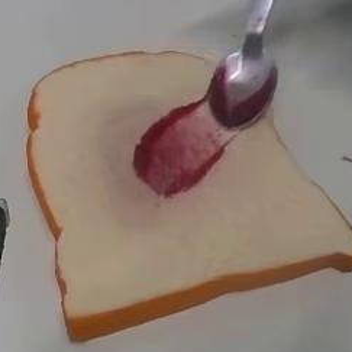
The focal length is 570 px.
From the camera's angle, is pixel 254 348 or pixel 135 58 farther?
pixel 135 58

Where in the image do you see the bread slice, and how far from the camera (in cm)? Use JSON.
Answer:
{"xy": [173, 191], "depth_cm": 22.2}

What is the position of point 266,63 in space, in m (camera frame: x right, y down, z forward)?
(0.038, -0.049, 0.247)

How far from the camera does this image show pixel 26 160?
0.240 metres

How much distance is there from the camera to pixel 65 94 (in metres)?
0.255

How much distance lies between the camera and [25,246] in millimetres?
210

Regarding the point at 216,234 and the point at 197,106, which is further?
the point at 197,106

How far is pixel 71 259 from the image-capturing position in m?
0.197

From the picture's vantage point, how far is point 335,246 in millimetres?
209

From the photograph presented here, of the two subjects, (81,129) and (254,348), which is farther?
(81,129)

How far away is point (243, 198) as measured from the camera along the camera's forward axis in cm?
22.2

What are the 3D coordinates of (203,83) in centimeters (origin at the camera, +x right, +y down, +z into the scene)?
(1.2, -4.3, 26.7)

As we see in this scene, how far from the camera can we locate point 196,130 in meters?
0.245

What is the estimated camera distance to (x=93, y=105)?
0.826ft

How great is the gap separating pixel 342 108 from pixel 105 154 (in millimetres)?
118

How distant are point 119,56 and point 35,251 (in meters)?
0.113

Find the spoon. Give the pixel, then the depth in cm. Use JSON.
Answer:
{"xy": [246, 73], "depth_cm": 24.5}

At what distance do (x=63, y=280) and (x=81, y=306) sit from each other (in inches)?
0.51

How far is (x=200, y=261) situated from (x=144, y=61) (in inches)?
4.57
